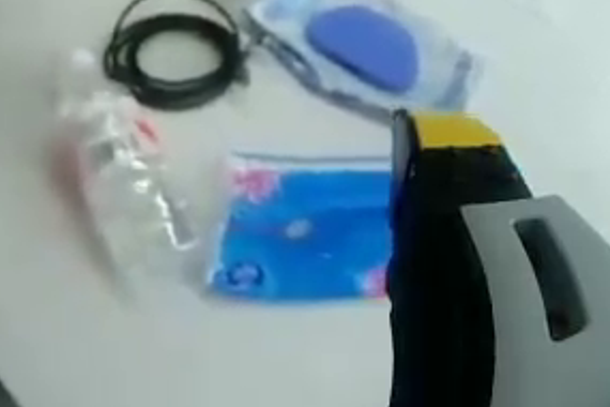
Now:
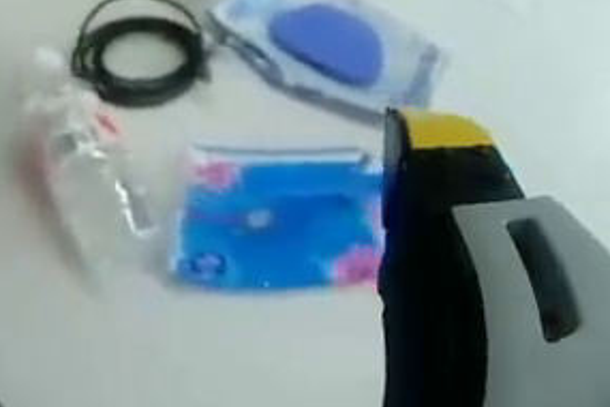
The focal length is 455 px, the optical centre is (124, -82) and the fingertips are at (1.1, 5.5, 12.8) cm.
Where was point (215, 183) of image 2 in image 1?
[254, 192]
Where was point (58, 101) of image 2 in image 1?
[95, 107]
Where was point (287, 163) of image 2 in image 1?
[326, 172]
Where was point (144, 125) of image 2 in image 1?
[181, 129]
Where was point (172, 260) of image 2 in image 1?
[210, 271]
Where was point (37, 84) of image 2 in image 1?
[72, 83]
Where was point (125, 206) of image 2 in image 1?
[166, 220]
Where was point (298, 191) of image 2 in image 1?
[337, 201]
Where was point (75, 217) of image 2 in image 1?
[110, 225]
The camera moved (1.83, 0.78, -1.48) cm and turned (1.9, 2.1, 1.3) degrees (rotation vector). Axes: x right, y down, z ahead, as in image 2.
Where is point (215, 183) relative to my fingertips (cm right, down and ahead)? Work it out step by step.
In image 1: (254, 192)
Lens distortion: too large to triangulate
Depth ~ 24.9 cm
Right of the camera ~ 5.7 cm
Down from the camera ~ 16.8 cm
Offset = (right, down, depth) - fingertips = (5.7, 16.8, 24.9) - (1.1, 5.5, 12.8) = (4.6, 11.3, 12.1) cm
Between the fingers? no
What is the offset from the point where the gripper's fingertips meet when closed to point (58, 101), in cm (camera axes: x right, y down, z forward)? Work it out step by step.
In image 1: (95, 107)
Lens distortion: too large to triangulate
Depth ~ 27.3 cm
Right of the camera ~ -4.2 cm
Down from the camera ~ 11.8 cm
Offset = (right, down, depth) - fingertips = (-4.2, 11.8, 27.3) - (1.1, 5.5, 12.8) = (-5.3, 6.3, 14.5) cm
Between the fingers? no
